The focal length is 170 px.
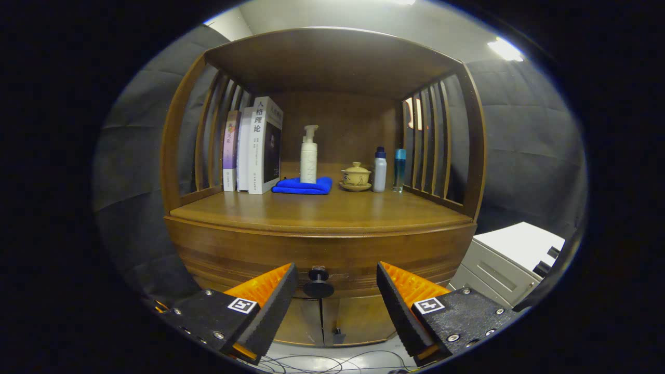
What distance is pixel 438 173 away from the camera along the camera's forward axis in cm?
35.6

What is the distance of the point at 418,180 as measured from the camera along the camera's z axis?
0.45 m

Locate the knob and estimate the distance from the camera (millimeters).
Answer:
[318, 283], 178 millimeters

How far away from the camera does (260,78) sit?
13.07 inches

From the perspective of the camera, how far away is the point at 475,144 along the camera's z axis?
0.22 metres

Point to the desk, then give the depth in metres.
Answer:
(322, 213), 0.270 metres

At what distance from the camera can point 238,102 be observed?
1.166 feet

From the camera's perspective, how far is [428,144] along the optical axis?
38.8cm

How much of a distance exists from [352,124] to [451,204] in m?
0.40

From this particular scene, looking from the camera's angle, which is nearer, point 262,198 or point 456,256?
point 456,256

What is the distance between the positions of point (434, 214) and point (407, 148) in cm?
31.4

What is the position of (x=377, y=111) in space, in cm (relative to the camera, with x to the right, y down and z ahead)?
(13.6, -32.0, 50.3)

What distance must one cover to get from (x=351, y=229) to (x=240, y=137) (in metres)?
0.35

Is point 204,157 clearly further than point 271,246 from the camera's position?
Yes

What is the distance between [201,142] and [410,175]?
0.58 m

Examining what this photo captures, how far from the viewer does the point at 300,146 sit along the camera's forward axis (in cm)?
51.4

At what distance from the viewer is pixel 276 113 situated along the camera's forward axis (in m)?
0.40

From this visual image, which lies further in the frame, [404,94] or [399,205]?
[404,94]

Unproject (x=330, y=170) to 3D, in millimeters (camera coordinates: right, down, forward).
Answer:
(-23, -87, 543)
